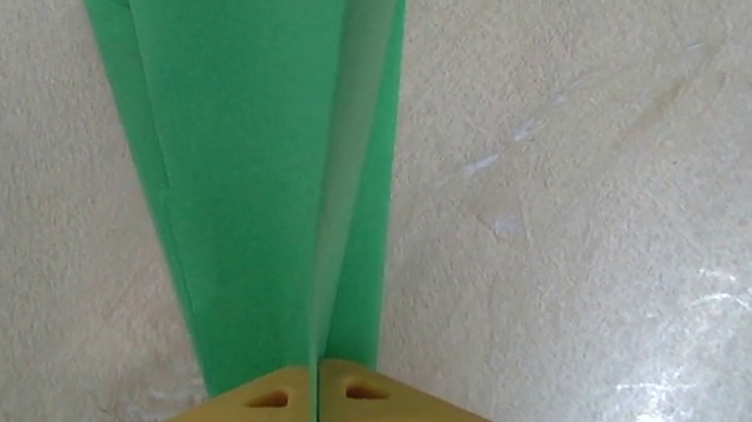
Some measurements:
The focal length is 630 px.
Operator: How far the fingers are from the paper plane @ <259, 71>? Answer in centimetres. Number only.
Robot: 5.2
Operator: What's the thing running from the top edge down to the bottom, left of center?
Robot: It's a piece of folded green paper, which looks like a paper plane.
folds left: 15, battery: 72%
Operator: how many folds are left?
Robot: There are 15 folds left.
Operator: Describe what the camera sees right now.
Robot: Folded green paper runs from the top of the frame down to two yellow gripper fingers at the bottom edge. The surface behind it is beige with a few pale marks, and there's a bright glare at the lower right.
